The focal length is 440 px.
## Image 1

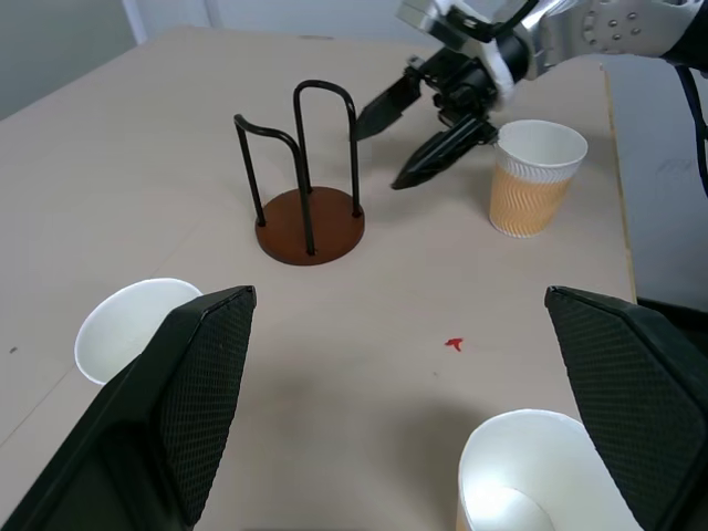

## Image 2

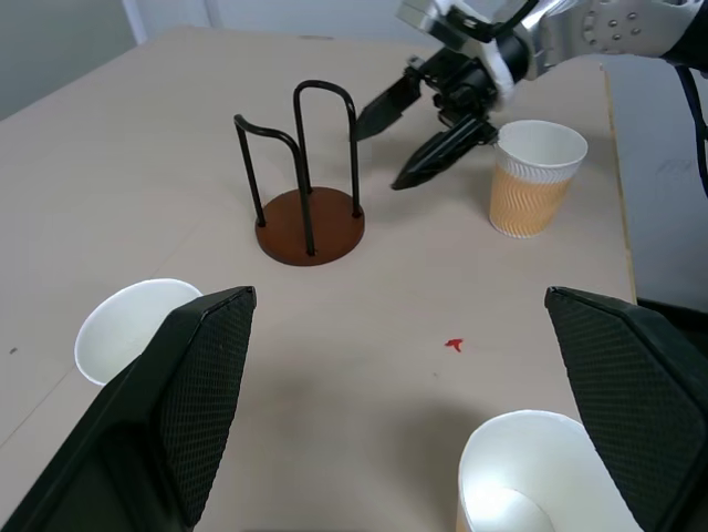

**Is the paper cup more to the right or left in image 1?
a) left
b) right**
b

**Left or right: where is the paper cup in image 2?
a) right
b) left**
a

